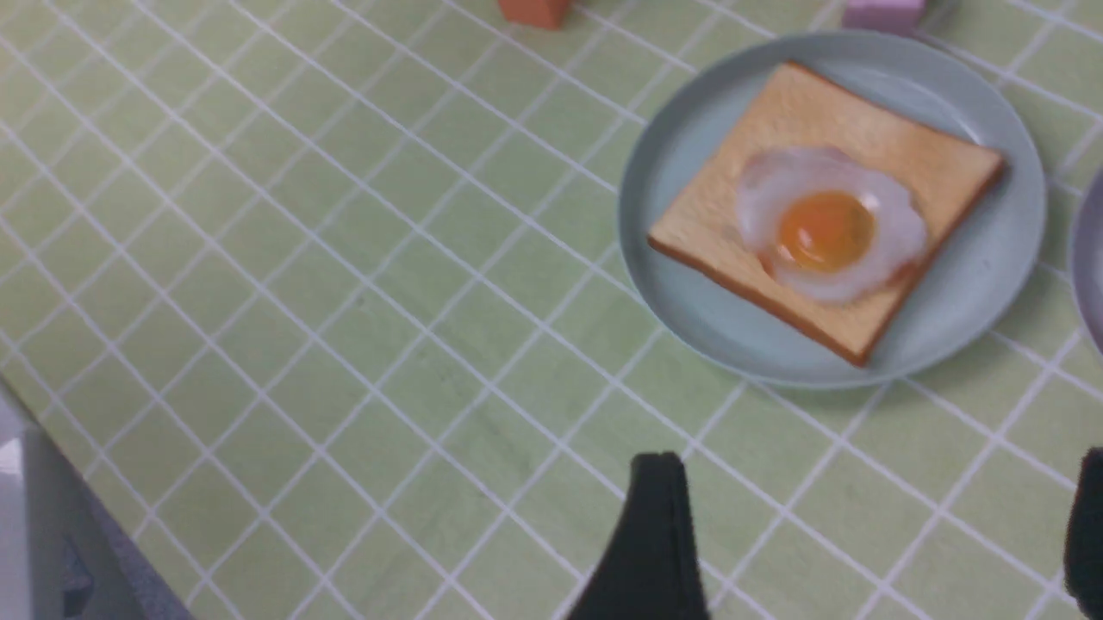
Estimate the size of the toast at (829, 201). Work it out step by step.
Physical size ≈ 11.1 cm
Opposite edges: (724, 140), (931, 261)
Size in the image = √((931 - 724)² + (261 - 140)²) = 240 px
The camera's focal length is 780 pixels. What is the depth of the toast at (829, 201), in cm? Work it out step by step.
Distance = focal length × physical size / size in the image = 780 × 11.1 / 240 = 36.1 cm
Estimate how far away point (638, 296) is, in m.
0.363
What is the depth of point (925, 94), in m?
0.382
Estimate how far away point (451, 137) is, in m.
0.443
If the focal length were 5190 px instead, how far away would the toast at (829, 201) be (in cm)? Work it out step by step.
Distance = focal length × physical size / size in the image = 5190 × 11.1 / 240 = 240.0 cm
